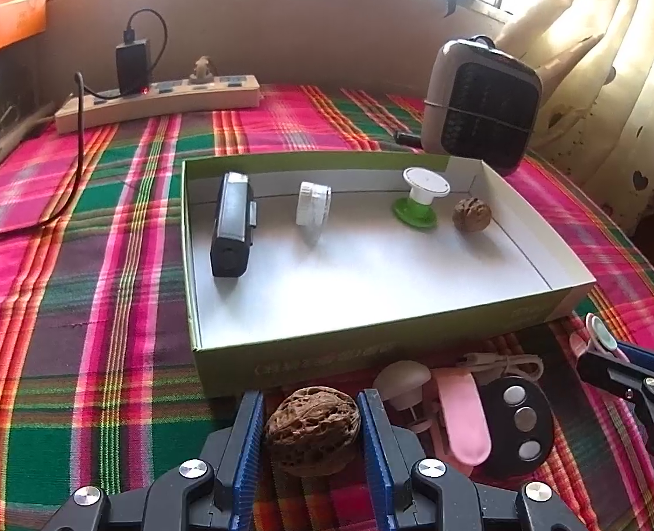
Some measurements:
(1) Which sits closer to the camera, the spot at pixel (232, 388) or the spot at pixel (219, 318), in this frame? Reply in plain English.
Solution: The nearer one is the spot at pixel (232, 388).
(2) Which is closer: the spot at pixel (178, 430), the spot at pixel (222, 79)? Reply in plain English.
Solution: The spot at pixel (178, 430) is closer to the camera.
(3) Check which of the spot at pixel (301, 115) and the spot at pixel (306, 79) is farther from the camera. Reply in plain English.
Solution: That's the spot at pixel (306, 79).
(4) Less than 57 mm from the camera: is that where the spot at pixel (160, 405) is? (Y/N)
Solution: N
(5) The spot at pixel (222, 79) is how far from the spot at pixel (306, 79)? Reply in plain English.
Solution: I'd say 184 mm.
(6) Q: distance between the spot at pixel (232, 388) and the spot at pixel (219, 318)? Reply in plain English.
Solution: Best guess: 41 mm.
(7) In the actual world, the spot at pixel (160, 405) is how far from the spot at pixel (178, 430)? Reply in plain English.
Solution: approx 14 mm
